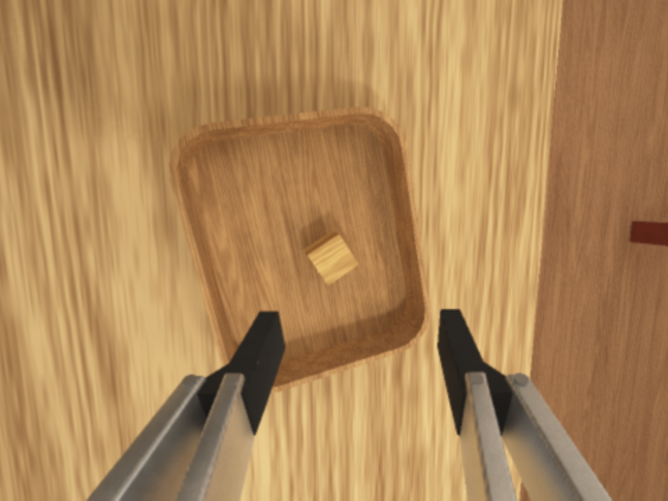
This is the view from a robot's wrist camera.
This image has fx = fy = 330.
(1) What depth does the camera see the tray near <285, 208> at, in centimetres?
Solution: approx. 32.2 cm
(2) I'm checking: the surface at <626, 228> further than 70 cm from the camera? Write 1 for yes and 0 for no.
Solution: 1
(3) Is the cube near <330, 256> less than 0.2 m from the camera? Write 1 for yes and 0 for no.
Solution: 0
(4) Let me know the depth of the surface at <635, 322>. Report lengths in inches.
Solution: approx. 59.1 in
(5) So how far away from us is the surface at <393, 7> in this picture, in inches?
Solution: approx. 12.5 in
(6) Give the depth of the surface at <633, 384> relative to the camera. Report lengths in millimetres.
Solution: approx. 1557 mm
